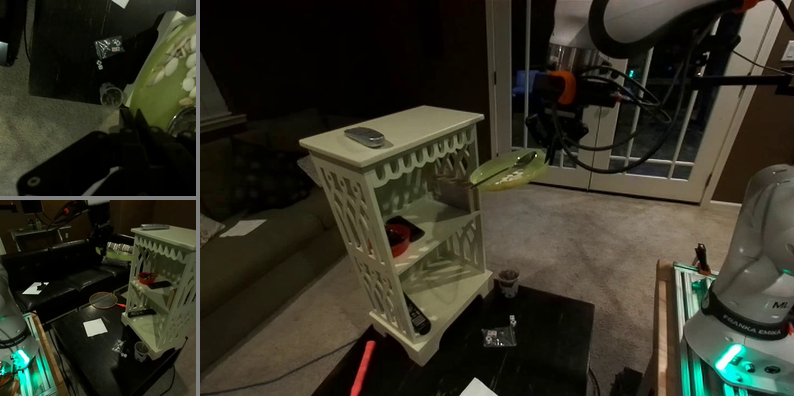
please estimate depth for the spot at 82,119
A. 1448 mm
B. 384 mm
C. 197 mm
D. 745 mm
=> A
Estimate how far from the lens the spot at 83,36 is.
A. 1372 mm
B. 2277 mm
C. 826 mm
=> C
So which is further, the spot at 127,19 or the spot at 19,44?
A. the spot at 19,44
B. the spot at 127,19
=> A
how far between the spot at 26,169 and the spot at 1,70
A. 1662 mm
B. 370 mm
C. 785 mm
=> C
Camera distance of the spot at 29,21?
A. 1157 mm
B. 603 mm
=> A
